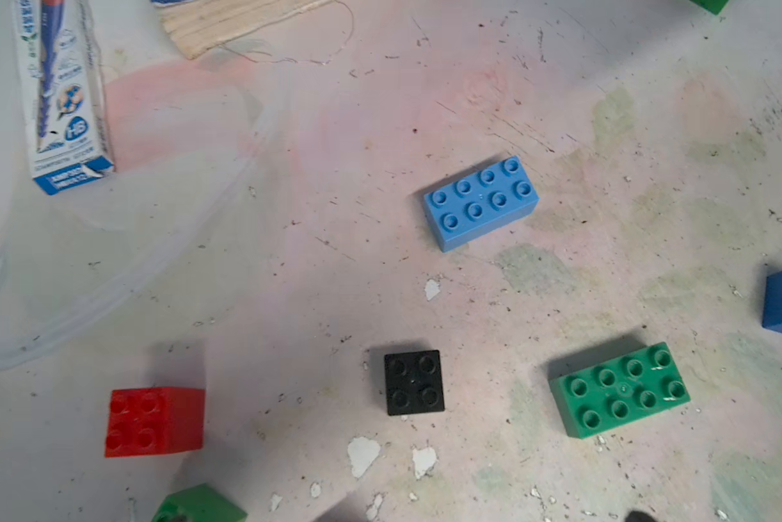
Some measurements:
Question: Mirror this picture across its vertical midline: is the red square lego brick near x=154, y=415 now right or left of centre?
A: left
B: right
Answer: B

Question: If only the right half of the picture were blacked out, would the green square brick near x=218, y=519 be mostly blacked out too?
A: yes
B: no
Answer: B

